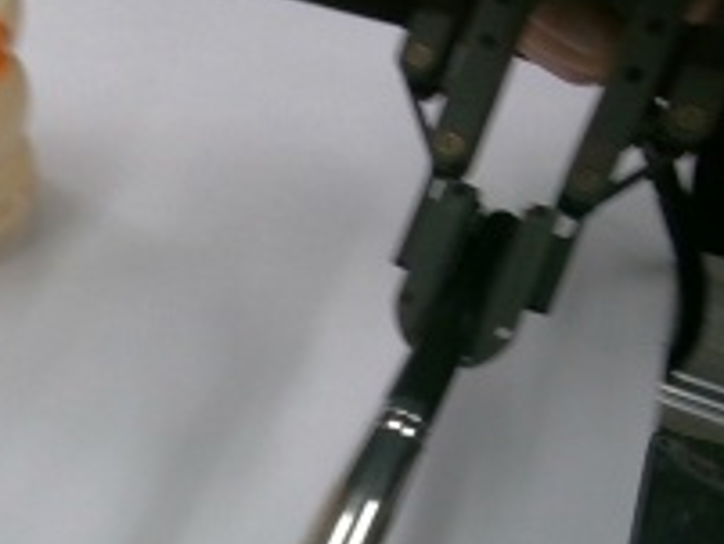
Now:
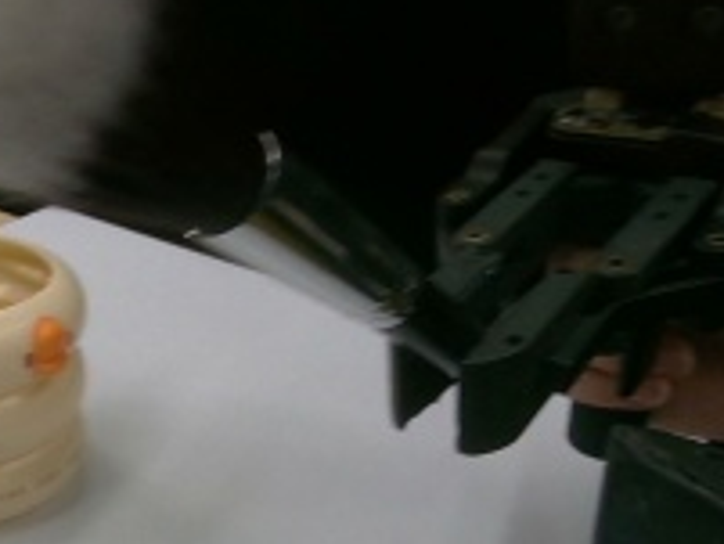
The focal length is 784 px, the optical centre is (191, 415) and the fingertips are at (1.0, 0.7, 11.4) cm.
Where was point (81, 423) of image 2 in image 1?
[30, 151]
